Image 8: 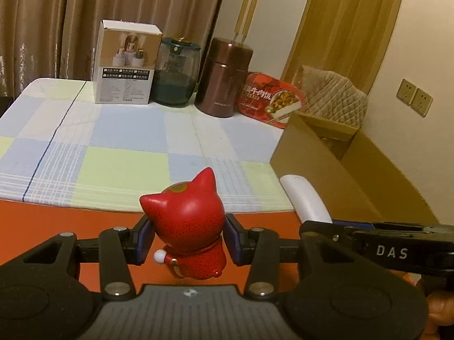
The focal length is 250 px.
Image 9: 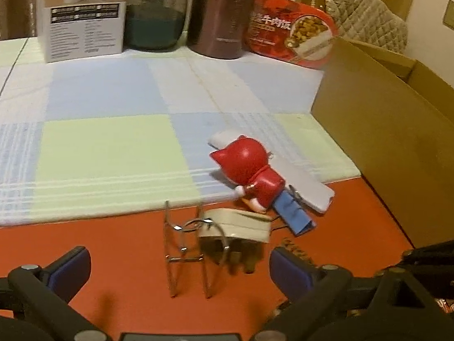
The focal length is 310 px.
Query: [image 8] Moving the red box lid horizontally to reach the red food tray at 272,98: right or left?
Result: right
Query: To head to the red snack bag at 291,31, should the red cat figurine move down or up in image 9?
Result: up
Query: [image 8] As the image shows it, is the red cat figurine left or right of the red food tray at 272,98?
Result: left
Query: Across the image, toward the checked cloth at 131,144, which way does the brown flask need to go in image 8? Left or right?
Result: left
